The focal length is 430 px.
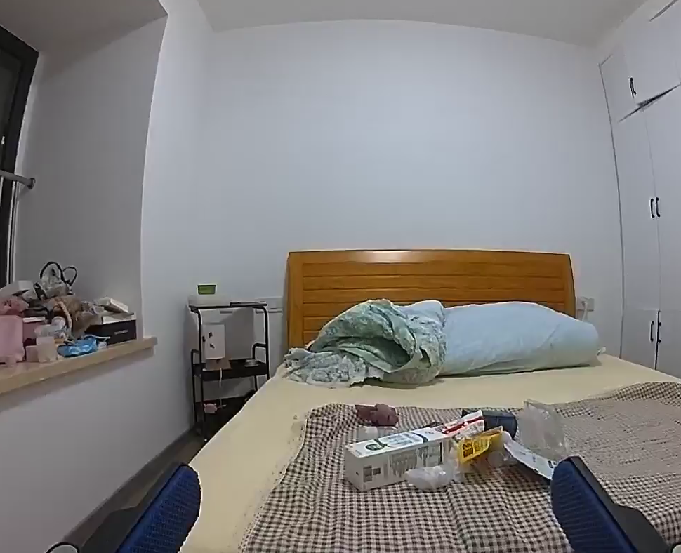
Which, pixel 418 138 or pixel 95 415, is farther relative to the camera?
pixel 418 138

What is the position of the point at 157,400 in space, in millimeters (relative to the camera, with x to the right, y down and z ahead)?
(-891, 564, 1889)

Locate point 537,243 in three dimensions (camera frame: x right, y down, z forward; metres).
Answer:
(1.225, -0.240, 2.521)

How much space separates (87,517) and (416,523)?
1273 mm

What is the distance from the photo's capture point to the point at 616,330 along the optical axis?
2463mm

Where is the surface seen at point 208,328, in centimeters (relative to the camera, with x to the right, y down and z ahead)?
(-68.5, 25.4, 215.3)

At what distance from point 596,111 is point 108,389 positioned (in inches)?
131.62

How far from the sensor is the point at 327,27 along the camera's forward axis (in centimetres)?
263.7

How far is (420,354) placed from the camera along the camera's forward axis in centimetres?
156.2

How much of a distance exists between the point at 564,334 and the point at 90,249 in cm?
223.4

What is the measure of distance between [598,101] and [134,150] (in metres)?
2.967

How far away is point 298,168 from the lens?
257.4 cm

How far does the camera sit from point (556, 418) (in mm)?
773

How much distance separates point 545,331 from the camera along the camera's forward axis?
1771 mm

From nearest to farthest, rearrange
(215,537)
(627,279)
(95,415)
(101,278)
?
(215,537) < (95,415) < (101,278) < (627,279)

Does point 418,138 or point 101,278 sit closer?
point 101,278

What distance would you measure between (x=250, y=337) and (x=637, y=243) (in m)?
2.492

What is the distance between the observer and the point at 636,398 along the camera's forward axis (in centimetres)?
115.6

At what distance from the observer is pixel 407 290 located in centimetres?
245.6

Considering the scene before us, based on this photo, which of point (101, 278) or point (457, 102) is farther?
point (457, 102)

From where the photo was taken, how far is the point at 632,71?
214.5 cm

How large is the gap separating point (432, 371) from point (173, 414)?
4.356 feet

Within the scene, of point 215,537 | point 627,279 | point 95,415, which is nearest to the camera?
point 215,537
